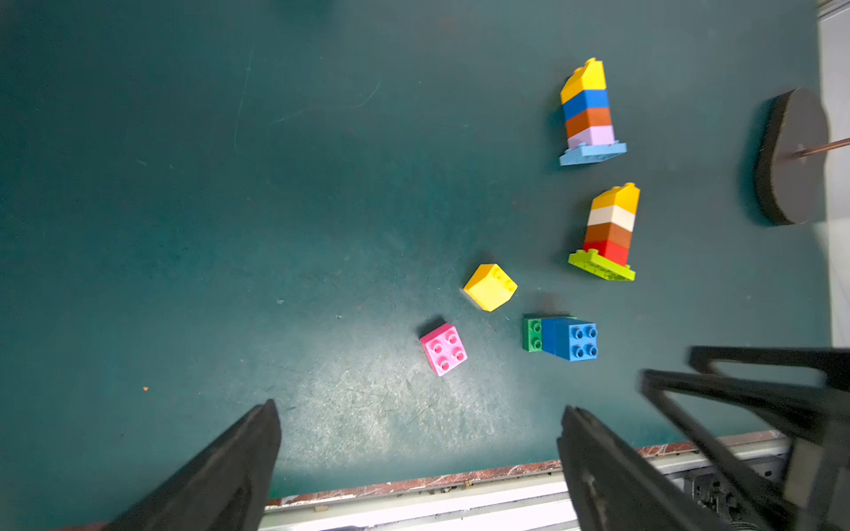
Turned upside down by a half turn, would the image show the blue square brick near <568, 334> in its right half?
No.
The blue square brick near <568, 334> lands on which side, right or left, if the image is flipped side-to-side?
Left.
